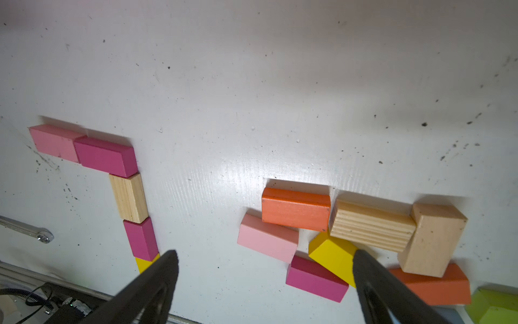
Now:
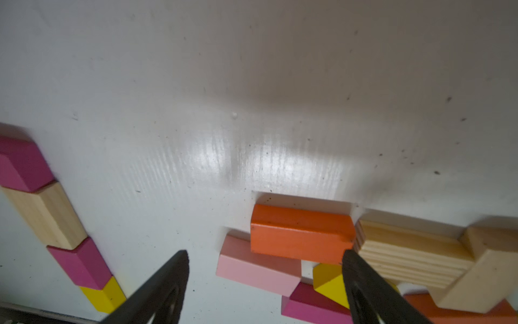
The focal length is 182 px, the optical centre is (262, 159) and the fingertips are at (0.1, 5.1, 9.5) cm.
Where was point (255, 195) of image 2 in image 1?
[265, 181]
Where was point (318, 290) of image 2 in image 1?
[311, 256]
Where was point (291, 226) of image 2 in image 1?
[290, 199]
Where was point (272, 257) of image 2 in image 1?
[277, 226]
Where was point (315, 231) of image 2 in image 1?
[304, 203]
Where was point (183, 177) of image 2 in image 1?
[219, 168]
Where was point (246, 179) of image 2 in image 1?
[259, 169]
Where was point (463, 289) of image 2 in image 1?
[417, 253]
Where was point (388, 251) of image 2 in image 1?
[354, 218]
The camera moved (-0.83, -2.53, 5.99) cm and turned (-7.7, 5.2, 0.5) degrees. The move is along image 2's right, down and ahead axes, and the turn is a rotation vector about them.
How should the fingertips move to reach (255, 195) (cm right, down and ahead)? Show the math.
Match in image 1: (265, 181)
Lens distortion: small
Corrected for the turn = (265, 181) rotated by (7.7, -5.2, -0.5) degrees = (249, 156)
Disparity in y = 156 - 195 = -39 px
Pixels from centre = 156 - 159 = -3 px
Depth = (focal length × move down - pixels from centre × move ahead) / disparity = (182 × (-2.53) - (-3) × 5.99) / (-39) = (-460.46 - (-17.97)) / (-39) = -442.49 / (-39) = 11.3 cm
Right of the camera = (x - centre x) × depth / focal length = (255 - 262) × 11.3 / 182 = -0.4 cm
Down from the camera = (y - centre y) × depth / focal length = (195 - 159) × 11.3 / 182 = 2.2 cm
Offset = (right, down, depth) - fingertips = (-0.4, 2.2, 11.3) - (0.1, 5.1, 9.5) = (-0.5, -2.9, 1.8) cm
Would the fingertips close on that exact spot? no
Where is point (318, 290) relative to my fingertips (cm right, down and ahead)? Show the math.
Match in image 1: (311, 256)
Lens distortion: small
Corrected for the turn = (311, 256) rotated by (7.7, -5.2, -0.5) degrees = (292, 225)
Disparity in y = 225 - 290 = -65 px
Pixels from centre = 225 - 159 = 66 px
Depth = (focal length × move down - pixels from centre × move ahead) / disparity = (182 × (-2.53) - 66 × 5.99) / (-65) = (-460.46 - 395.34) / (-65) = -855.8 / (-65) = 13.2 cm
Right of the camera ≈ 4.1 cm
Down from the camera ≈ 8.9 cm
Offset = (right, down, depth) - fingertips = (4.1, 8.9, 13.2) - (0.1, 5.1, 9.5) = (4.0, 3.8, 3.7) cm
Would the fingertips close on that exact spot? no
